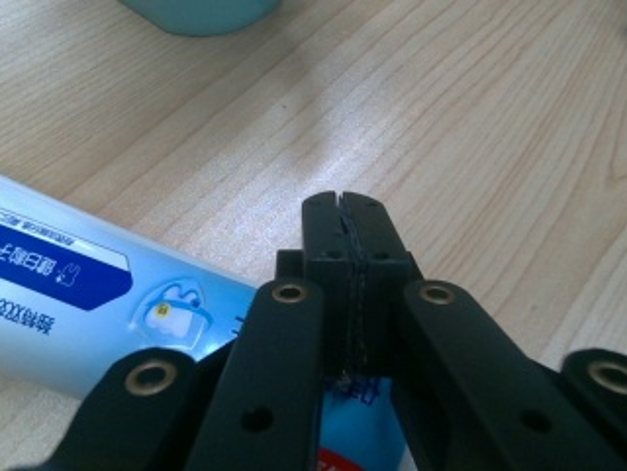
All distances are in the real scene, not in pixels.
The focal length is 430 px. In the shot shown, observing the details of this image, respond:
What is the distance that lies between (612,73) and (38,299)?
0.22 m

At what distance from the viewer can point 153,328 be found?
0.287ft

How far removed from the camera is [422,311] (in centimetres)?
7.1

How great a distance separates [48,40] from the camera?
0.15 meters

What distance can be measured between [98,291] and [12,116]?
0.09 m

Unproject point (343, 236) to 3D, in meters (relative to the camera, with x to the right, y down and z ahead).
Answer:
(0.007, 0.000, 0.093)

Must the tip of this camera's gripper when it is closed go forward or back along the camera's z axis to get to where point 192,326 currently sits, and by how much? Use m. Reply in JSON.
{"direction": "back", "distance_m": 0.023}

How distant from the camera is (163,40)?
0.511 feet

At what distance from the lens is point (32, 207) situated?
105mm

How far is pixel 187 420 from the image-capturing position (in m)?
0.06

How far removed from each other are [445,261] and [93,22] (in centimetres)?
15.2

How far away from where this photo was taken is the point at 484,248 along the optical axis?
14.0 centimetres

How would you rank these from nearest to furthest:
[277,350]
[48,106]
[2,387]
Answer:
[277,350]
[2,387]
[48,106]

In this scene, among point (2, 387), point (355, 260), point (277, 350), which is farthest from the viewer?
point (2, 387)

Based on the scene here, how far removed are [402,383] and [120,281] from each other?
0.06 metres

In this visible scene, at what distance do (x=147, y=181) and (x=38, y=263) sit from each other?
0.05 m

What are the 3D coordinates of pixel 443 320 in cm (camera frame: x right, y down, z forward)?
(2.1, 1.4, 6.9)

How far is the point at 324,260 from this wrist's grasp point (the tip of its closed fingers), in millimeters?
30

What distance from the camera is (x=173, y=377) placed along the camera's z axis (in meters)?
0.06

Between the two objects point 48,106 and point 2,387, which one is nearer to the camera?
point 2,387

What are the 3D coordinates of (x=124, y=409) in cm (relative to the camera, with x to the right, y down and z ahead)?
(-2.4, 2.2, 5.3)

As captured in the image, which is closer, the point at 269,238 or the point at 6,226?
the point at 6,226

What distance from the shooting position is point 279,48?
6.33 inches

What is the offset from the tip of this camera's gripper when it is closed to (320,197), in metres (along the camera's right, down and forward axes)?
(-0.008, -0.012, 0.002)

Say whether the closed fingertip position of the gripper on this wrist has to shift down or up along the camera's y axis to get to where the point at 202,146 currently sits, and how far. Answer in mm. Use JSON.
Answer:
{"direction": "up", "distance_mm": 32}

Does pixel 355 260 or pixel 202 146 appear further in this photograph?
pixel 202 146
